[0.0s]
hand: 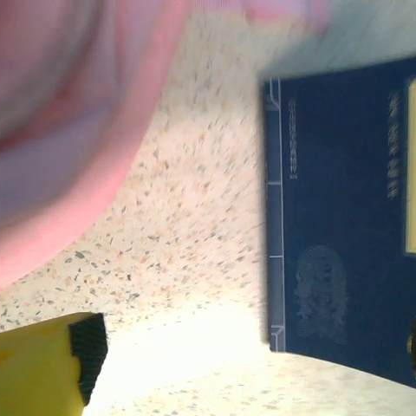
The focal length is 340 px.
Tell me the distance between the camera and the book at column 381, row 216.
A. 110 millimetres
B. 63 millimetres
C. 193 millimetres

C

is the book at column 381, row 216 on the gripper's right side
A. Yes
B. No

A

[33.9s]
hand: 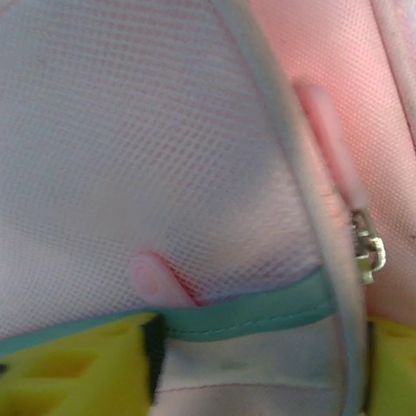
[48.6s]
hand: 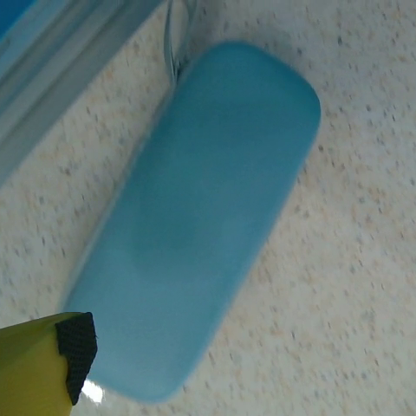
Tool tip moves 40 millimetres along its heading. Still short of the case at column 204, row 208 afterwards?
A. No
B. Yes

B

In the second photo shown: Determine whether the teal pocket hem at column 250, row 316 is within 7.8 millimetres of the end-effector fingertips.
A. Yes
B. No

B

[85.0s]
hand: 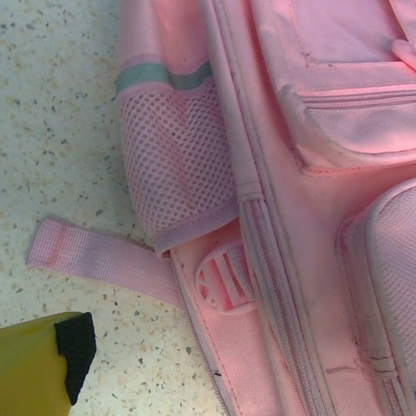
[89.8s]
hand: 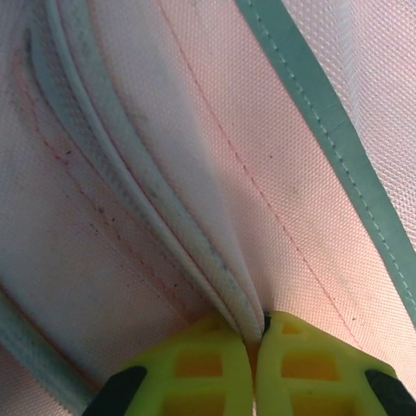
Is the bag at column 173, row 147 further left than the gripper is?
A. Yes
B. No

A

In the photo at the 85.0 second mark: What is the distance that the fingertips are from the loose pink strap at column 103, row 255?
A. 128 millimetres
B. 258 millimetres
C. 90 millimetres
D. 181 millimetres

A

